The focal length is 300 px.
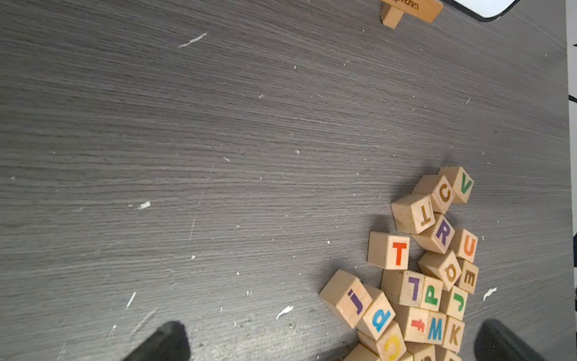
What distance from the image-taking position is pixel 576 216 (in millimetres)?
570

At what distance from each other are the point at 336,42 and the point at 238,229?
0.620ft

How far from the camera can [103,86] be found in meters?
0.210

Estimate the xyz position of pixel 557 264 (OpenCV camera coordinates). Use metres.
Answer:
(0.477, 0.140, 0.488)

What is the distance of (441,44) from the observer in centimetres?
36.1

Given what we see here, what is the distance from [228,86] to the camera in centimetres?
24.4

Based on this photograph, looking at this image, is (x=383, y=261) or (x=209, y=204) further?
(x=383, y=261)

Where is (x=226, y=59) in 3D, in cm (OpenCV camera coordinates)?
(-4.7, -9.0, 24.4)

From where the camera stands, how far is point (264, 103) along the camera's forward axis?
0.843 feet

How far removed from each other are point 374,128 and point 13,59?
0.898 feet

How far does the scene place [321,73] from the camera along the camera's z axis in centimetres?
28.2

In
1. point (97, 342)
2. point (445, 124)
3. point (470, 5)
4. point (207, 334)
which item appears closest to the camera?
point (97, 342)

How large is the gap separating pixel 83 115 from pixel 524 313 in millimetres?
586

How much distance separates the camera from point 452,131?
0.366 metres

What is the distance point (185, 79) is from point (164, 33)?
0.106 ft

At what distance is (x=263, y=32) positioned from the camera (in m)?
0.258

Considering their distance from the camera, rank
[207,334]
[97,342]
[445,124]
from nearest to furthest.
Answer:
[97,342] → [207,334] → [445,124]

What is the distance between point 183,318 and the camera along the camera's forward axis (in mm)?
228

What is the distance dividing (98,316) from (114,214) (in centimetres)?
5.9

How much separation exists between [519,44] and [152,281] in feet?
1.956

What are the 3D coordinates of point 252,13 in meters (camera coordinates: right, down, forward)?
(-0.028, -0.131, 0.254)

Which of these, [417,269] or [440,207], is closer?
[440,207]

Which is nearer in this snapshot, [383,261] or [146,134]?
[146,134]
